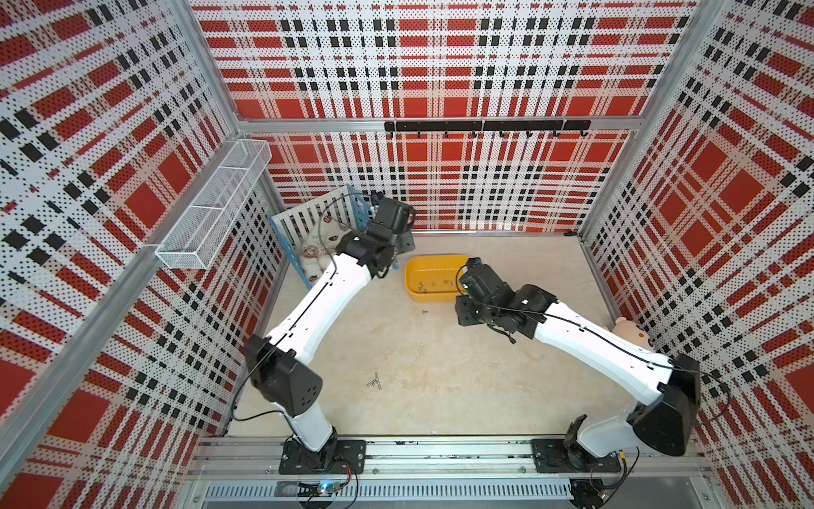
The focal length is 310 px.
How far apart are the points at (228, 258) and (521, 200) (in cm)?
100.6
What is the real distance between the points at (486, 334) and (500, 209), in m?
0.52
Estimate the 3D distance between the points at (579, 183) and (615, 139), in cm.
17.4
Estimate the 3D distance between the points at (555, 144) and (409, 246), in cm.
63.4
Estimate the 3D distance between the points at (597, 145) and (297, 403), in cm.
107.9
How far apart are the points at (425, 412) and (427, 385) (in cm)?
6.9
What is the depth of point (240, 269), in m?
0.95
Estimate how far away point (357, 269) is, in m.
0.52
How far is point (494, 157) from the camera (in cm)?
103.7
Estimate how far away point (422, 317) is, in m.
1.01
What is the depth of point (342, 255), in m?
0.53
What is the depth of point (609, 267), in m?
1.13
